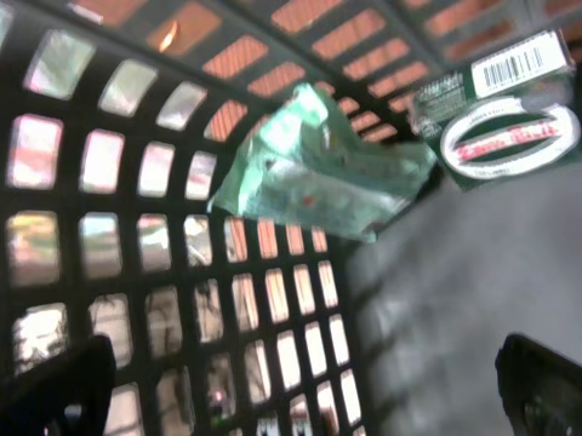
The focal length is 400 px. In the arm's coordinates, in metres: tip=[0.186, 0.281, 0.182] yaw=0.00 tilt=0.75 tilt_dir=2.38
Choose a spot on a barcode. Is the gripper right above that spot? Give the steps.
Barcode: pixel (534, 58)
Going straight down, the gripper lands at: (456, 285)
Offset right in the image: about 0.044 m
Offset up in the image: about 0.100 m
Image right, in the arm's axes = (cos(yaw), sin(yaw)) = (cos(0.00), sin(0.00)) = (1.000, 0.000)
Image up, in the arm's axes = (-sin(yaw), cos(yaw)) = (0.000, 1.000)
Move = offset right * image right + offset up * image up = 0.044 * (1.000, 0.000) + 0.100 * (0.000, 1.000) = (0.044, 0.100) m
New position = tip + move = (0.186, 0.281) + (0.044, 0.100) = (0.230, 0.381) m
Length of the move = sqrt(0.044^2 + 0.100^2) = 0.109 m
Lined up (within 0.02 m)? 0.109 >= 0.02, so no
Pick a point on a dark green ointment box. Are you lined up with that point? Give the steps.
Dark green ointment box: pixel (492, 116)
Going straight down, the gripper lands at: (456, 285)
Offset right in the image: about 0.028 m
Offset up in the image: about 0.081 m
Image right, in the arm's axes = (cos(yaw), sin(yaw)) = (cos(0.00), sin(0.00)) = (1.000, 0.000)
Image up, in the arm's axes = (-sin(yaw), cos(yaw)) = (0.000, 1.000)
Move = offset right * image right + offset up * image up = 0.028 * (1.000, 0.000) + 0.081 * (0.000, 1.000) = (0.028, 0.081) m
New position = tip + move = (0.186, 0.281) + (0.028, 0.081) = (0.214, 0.362) m
Length of the move = sqrt(0.028^2 + 0.081^2) = 0.086 m
Lined up (within 0.02 m)? 0.086 >= 0.02, so no
